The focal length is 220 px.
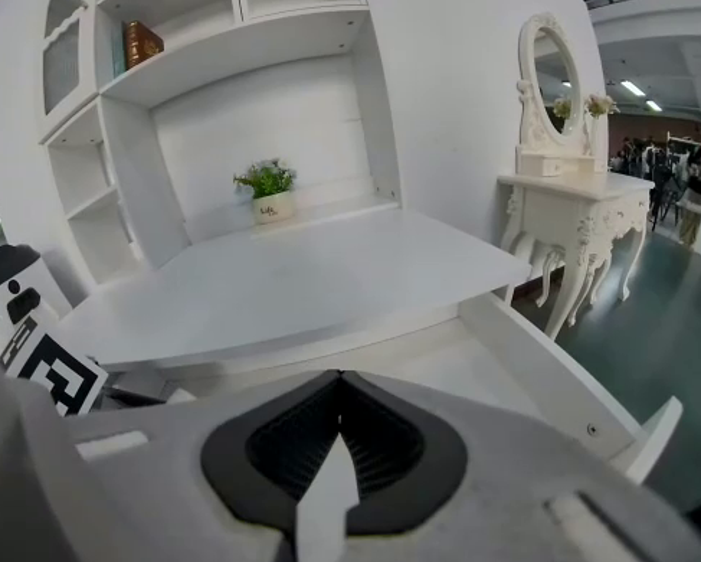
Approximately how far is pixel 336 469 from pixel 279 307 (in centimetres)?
18.7

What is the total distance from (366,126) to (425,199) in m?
0.36

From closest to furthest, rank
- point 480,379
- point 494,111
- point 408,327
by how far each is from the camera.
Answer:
point 480,379
point 408,327
point 494,111

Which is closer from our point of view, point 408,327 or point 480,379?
point 480,379

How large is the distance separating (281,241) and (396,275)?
0.30 metres

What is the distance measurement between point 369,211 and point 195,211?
59.4 cm

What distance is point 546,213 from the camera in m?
0.65

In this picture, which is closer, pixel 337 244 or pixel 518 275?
pixel 518 275

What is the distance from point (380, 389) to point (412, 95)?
873 millimetres

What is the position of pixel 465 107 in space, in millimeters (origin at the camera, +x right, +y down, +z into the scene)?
(448, -658, 634)

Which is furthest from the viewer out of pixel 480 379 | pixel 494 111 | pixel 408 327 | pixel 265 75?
pixel 494 111

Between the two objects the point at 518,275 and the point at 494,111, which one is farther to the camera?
the point at 494,111

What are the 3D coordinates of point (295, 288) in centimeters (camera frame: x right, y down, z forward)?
(-7.0, 1.0, 27.2)

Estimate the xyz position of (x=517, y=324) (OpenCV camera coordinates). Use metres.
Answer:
(0.193, 0.053, 0.217)

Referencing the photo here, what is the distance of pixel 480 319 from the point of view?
0.29 meters

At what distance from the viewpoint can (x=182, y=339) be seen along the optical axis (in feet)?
0.70

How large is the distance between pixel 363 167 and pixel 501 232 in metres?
0.77

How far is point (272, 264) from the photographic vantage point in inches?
14.03

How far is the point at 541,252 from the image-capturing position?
109.9 centimetres

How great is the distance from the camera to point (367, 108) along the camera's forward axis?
0.52 m

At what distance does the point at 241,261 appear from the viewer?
40.3cm

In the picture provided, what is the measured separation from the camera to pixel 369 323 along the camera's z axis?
0.21 metres

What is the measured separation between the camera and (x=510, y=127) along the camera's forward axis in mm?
697
